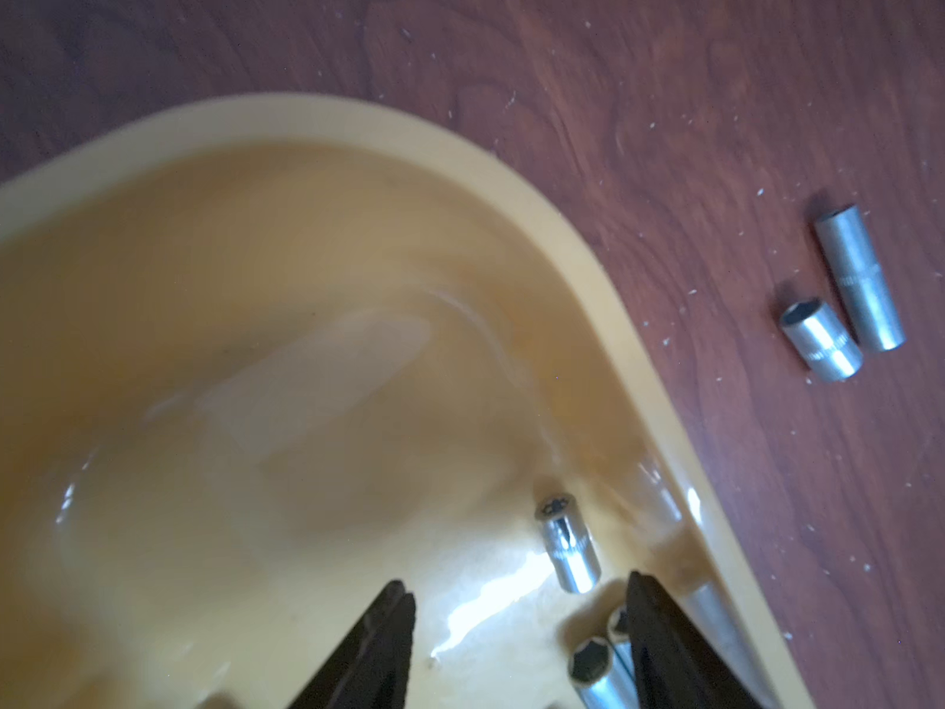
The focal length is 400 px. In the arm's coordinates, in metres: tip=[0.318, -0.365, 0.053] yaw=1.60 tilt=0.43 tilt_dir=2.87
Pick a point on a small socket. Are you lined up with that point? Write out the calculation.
Small socket: pixel (567, 543)
Where the gripper would land: (513, 517)
Offset right in the image ≈ 0.017 m
Offset up in the image ≈ -0.006 m
Image right, in the arm's axes = (cos(yaw), sin(yaw)) = (cos(1.60), sin(1.60)) = (-0.029, 1.000)
Image up, in the arm's axes = (-sin(yaw), cos(yaw)) = (-1.000, -0.029)
Move = offset right * image right + offset up * image up = 0.017 * (-0.029, 1.000) + (-0.006) * (-1.000, -0.029) = (0.006, 0.017) m
Target = tip + move = (0.318, -0.365) + (0.006, 0.017) = (0.324, -0.348) m
Length of the move = sqrt(0.006^2 + 0.017^2) = 0.018 m
Lined up (within 0.02 m)? 0.018 < 0.02, so yes
